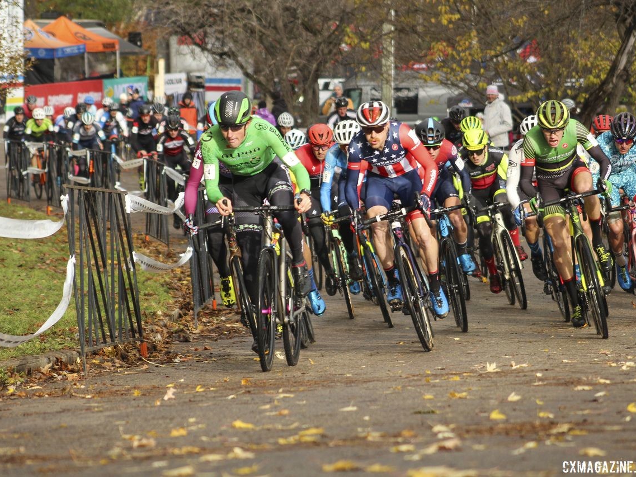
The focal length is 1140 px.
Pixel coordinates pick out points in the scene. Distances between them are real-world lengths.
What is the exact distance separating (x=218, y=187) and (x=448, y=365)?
260cm

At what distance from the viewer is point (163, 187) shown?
17765mm

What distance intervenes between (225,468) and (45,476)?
2.78 ft

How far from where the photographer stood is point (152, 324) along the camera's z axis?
1136 cm

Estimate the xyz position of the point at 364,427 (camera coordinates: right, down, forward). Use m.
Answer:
(0.25, 1.02, 6.17)

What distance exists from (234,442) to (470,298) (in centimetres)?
767

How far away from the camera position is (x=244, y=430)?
6.25 m

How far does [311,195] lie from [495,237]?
2.12 m

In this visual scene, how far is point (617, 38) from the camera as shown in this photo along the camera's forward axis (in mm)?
23683

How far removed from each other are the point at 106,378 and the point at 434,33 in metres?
16.3

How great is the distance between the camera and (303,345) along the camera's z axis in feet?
32.5

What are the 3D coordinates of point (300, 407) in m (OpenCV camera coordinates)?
(-0.11, 1.03, 6.92)

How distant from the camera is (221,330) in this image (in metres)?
11.6

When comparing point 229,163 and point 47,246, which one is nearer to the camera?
point 229,163

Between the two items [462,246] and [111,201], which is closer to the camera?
[111,201]

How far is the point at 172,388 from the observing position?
8.00 m

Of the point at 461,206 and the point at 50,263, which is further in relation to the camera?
the point at 50,263

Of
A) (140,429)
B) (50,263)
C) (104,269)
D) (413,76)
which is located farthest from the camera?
(413,76)

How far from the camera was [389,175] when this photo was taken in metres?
10.8

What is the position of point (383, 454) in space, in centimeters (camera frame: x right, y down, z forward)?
(31, 103, 543)

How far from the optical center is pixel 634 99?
23.8m

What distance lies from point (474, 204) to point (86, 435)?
723cm

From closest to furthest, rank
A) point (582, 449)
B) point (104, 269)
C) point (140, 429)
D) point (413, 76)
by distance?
point (582, 449)
point (140, 429)
point (104, 269)
point (413, 76)
